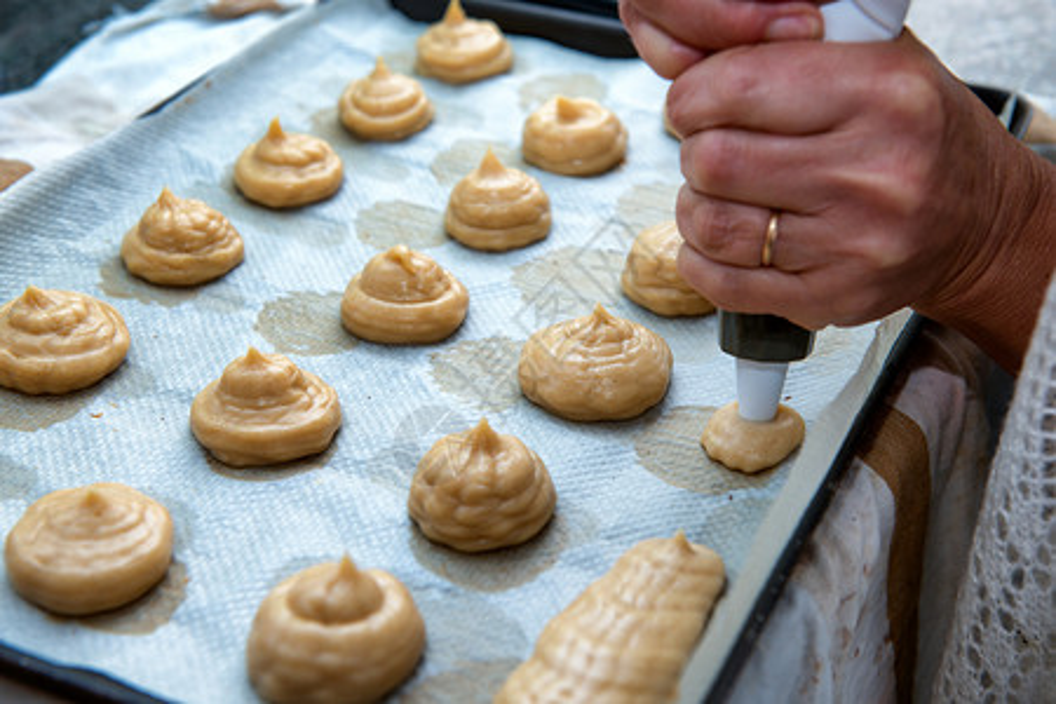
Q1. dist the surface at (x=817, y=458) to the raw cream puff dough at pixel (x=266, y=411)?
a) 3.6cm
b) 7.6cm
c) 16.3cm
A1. c) 16.3cm

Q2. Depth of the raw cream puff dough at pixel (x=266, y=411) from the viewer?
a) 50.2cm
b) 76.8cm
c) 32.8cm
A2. a) 50.2cm

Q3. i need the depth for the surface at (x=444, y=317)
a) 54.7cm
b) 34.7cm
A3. a) 54.7cm

